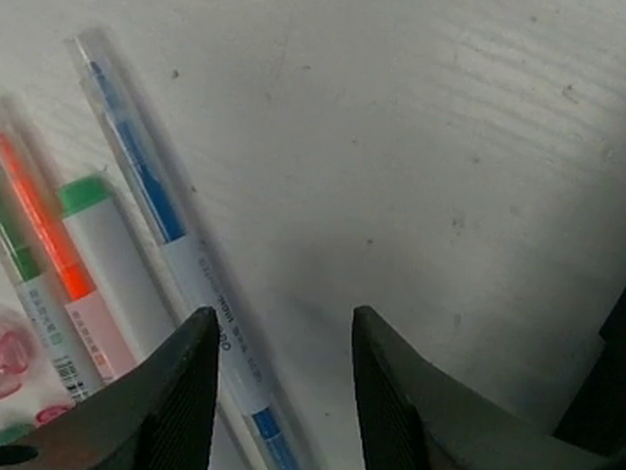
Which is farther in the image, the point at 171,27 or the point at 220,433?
the point at 220,433

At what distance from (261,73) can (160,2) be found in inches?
1.12

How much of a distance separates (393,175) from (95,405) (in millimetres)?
93

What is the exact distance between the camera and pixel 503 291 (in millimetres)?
169

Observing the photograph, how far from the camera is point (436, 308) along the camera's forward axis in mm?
171

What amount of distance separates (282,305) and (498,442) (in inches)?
3.94

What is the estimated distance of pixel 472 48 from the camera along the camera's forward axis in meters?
0.155

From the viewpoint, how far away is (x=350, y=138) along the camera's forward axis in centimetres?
16.3

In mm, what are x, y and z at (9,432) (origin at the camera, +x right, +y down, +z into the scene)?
(-85, 55, 190)

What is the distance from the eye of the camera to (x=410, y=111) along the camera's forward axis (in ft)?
0.524

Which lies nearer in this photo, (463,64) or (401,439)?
(401,439)

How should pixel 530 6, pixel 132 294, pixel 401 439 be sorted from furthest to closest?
1. pixel 132 294
2. pixel 530 6
3. pixel 401 439

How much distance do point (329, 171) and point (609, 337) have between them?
0.076 m

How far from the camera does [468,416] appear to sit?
0.089 meters

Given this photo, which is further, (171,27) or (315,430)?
(315,430)

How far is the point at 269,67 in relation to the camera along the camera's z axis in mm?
160

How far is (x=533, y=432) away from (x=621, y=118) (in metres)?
0.096

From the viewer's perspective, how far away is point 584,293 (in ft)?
0.547

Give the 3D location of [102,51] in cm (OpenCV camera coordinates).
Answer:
(-5.0, -4.4, 16.3)

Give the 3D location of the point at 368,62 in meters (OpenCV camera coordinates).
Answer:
(0.013, -0.039, 0.158)

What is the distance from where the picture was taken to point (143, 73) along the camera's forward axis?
16.3 centimetres

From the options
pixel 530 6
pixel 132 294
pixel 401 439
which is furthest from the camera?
pixel 132 294

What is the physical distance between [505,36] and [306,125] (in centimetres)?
4.9
